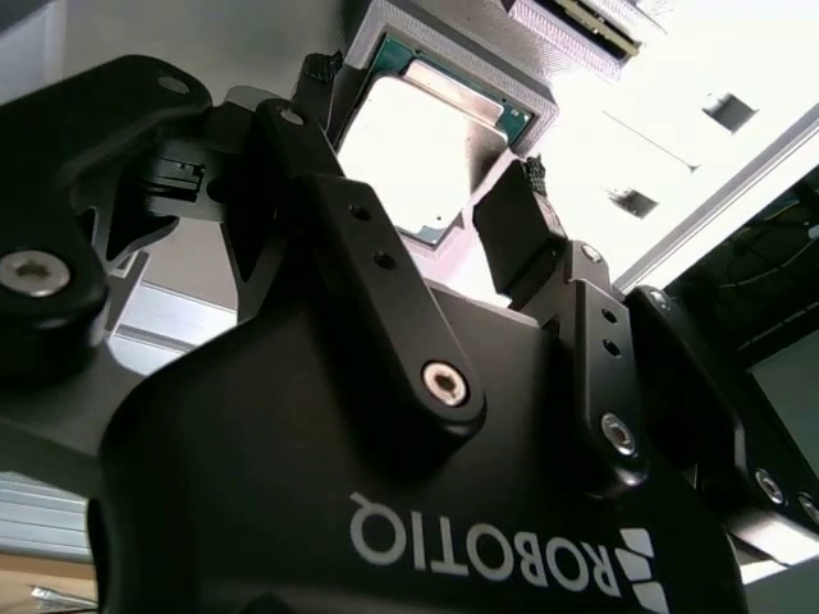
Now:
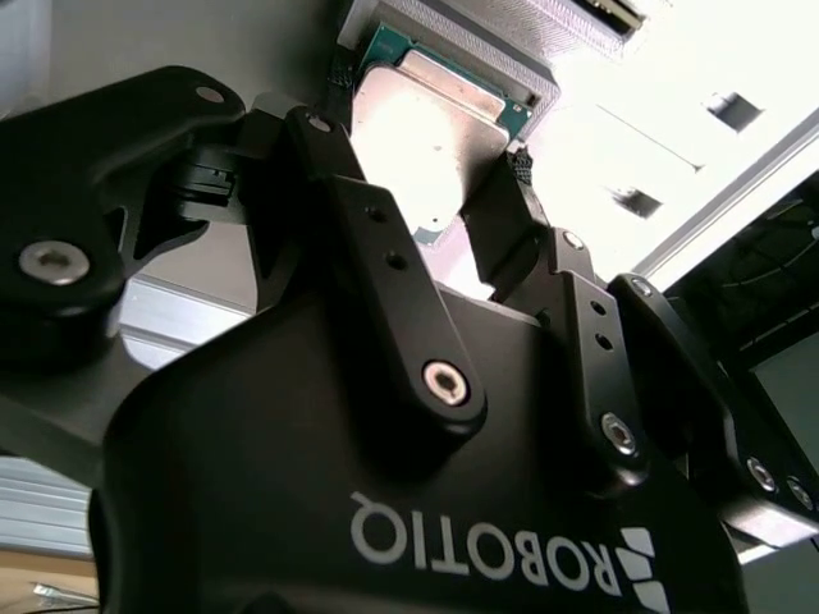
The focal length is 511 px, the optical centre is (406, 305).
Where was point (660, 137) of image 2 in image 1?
[657, 152]
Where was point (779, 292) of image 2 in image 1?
[776, 292]
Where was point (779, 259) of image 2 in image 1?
[776, 259]
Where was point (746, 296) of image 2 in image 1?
[743, 296]
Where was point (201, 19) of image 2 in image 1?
[207, 40]
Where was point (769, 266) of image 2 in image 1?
[766, 267]
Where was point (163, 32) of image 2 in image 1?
[169, 53]
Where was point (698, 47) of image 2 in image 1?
[693, 66]
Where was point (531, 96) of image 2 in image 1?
[531, 114]
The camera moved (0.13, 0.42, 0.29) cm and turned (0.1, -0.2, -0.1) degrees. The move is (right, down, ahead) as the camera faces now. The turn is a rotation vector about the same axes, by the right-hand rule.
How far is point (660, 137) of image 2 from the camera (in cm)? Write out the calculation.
Same point in image 1: (657, 152)
Lens distortion: small
With the camera's turn undone = (657, 152) rotated by (-0.1, 0.2, 0.1) degrees = (659, 153)
Disparity in y = 153 - 137 = 16 px
Pixels from centre = 153 - 305 = -152 px
Depth = (focal length * move down - pixels from centre * move ahead) / disparity = (511 * 0.42 - (-152) * 0.29) / 16 = (214.62 - (-44.08)) / 16 = 258.7 / 16 = 16.2 cm
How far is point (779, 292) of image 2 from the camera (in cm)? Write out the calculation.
Same point in image 1: (776, 292)
Lens distortion: small
With the camera's turn undone = (776, 292) rotated by (-0.1, 0.2, 0.1) degrees = (779, 294)
Disparity in y = 294 - 292 = 2 px, too small to triangulate
Estimated depth ~ 143.4 cm
